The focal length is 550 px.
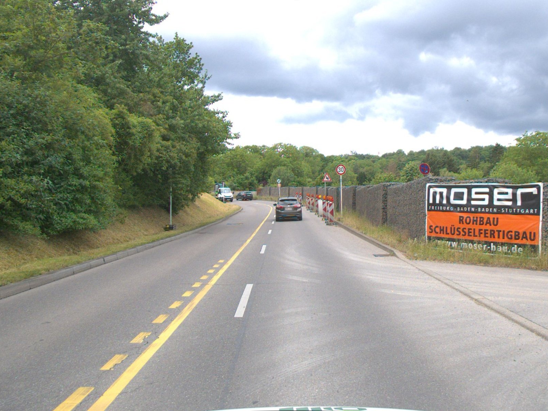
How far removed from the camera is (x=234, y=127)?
1286 inches

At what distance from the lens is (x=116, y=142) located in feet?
70.9

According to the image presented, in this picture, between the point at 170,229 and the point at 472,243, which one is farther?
the point at 170,229

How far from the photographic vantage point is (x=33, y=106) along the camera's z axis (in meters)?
14.3

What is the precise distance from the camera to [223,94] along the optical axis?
1286 inches

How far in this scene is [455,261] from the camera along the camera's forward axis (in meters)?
13.4

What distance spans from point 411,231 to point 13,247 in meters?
11.5

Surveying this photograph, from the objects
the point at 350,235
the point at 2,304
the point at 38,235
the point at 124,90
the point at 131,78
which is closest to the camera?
the point at 2,304

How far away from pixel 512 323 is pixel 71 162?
13218 mm

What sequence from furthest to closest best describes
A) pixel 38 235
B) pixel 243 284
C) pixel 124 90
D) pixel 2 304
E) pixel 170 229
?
pixel 170 229 → pixel 124 90 → pixel 38 235 → pixel 243 284 → pixel 2 304

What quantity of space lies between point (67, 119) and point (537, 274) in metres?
12.8

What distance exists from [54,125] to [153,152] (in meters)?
9.16

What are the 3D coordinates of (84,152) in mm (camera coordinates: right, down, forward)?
(-5635, -1492, 16622)

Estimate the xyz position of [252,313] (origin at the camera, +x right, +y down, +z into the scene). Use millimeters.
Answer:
(-300, 1423, 7663)

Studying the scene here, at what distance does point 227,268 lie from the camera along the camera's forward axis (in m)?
12.8

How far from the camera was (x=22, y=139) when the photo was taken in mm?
13853

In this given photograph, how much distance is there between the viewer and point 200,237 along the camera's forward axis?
23.8 metres

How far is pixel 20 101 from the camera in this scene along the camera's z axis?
14.6 meters

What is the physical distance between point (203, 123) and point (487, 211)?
57.4 feet

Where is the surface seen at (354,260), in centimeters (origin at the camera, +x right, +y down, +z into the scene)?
(206, 134, 1403)

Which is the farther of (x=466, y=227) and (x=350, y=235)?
(x=350, y=235)

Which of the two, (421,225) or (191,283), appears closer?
(191,283)

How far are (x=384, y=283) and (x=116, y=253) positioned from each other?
786 centimetres
